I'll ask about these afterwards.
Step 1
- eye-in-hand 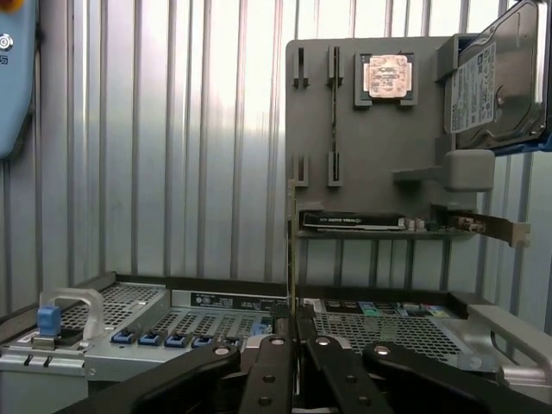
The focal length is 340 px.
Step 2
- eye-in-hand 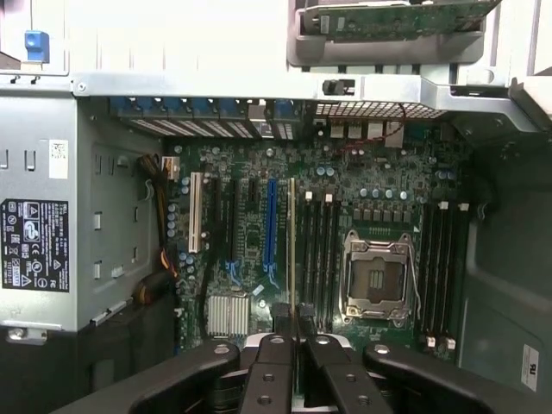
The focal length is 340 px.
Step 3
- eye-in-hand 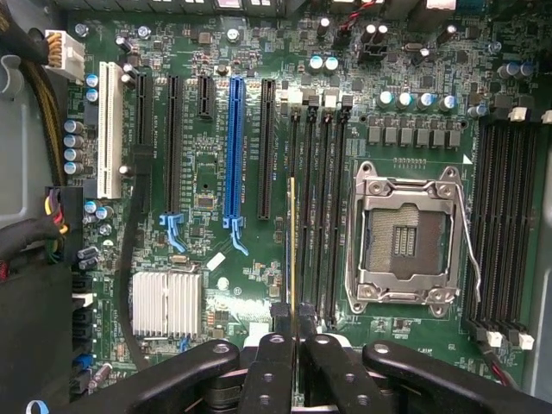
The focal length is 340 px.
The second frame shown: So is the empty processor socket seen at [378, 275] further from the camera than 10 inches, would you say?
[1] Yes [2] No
[1]
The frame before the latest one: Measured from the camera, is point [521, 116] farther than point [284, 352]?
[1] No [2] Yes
[2]
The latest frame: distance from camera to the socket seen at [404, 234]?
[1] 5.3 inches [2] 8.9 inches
[2]
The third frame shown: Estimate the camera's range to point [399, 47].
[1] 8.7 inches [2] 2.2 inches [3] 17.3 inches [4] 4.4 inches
[1]
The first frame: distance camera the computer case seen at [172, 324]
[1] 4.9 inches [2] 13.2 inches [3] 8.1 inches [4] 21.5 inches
[2]
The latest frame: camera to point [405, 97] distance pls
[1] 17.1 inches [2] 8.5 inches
[2]
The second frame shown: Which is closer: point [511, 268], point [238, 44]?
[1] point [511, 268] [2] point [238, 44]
[1]
